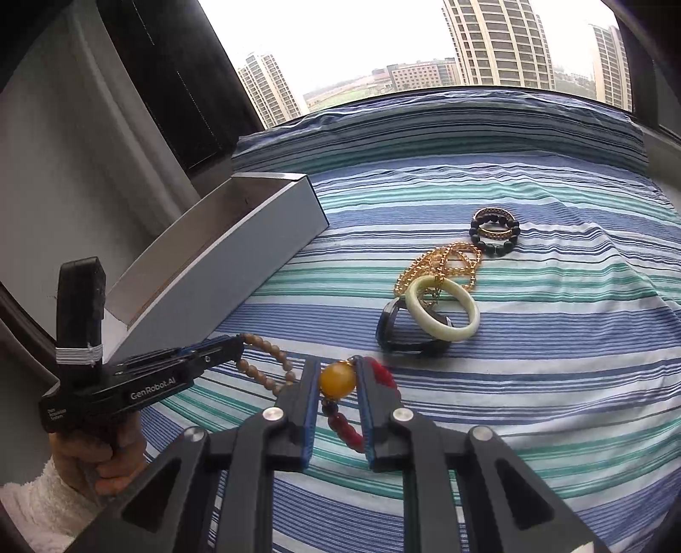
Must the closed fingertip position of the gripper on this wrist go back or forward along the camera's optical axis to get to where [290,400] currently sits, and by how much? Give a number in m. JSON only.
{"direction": "back", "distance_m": 0.042}

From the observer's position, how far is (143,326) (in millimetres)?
279

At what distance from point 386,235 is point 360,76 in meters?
0.571

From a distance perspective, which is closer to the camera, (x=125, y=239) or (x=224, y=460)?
(x=224, y=460)

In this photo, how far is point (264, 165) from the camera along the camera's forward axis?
0.672 meters

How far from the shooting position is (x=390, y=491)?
0.162m

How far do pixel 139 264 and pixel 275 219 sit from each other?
0.391 metres

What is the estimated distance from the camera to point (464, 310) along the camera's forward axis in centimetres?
24.7

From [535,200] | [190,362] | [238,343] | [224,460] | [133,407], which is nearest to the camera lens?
[224,460]

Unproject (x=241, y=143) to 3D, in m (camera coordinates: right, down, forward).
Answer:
(-0.303, -0.474, 0.691)

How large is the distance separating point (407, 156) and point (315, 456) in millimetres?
592

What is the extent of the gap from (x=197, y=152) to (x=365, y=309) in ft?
3.369

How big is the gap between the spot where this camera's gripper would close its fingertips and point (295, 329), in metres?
0.187

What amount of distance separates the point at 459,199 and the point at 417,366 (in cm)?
28.5

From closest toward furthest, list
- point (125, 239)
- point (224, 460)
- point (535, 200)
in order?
point (224, 460) < point (535, 200) < point (125, 239)

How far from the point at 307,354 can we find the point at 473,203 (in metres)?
0.326

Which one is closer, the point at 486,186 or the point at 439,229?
the point at 439,229

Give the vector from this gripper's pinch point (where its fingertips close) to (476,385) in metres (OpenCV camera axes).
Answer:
(0.120, 0.044, 0.066)

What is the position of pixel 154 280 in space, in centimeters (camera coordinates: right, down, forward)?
(-44.2, -3.2, 52.2)

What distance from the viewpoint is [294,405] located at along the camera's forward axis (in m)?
0.084

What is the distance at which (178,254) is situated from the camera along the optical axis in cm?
54.2

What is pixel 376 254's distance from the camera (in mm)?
347

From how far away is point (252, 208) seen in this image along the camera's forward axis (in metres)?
0.611

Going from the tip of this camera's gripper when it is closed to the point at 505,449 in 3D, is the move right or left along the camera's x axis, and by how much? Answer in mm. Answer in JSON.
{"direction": "right", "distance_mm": 49}

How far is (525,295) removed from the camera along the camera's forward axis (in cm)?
22.6

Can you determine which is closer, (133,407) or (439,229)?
(133,407)

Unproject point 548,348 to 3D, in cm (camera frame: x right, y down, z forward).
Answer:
(20.0, 5.2, 18.3)
